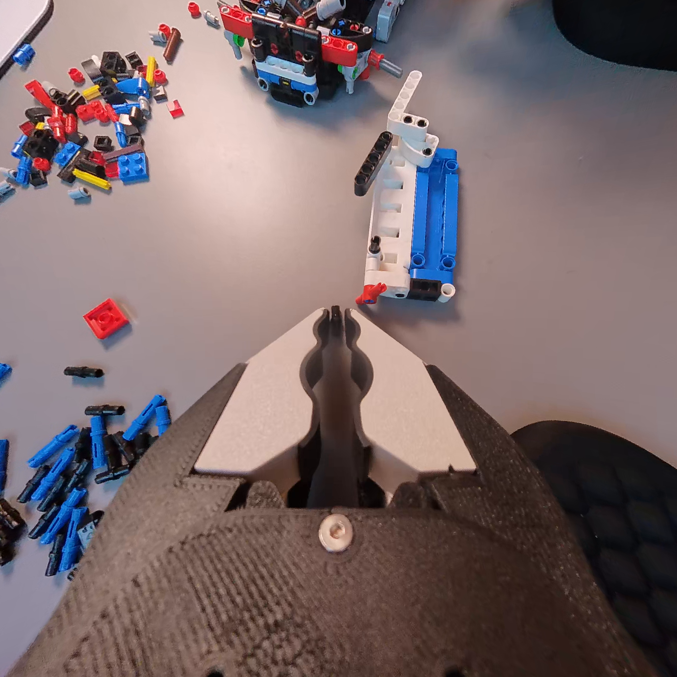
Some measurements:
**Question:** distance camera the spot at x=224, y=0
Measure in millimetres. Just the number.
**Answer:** 208

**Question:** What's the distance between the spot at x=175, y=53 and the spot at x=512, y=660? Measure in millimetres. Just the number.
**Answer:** 322

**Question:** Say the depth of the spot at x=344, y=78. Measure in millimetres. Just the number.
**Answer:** 194

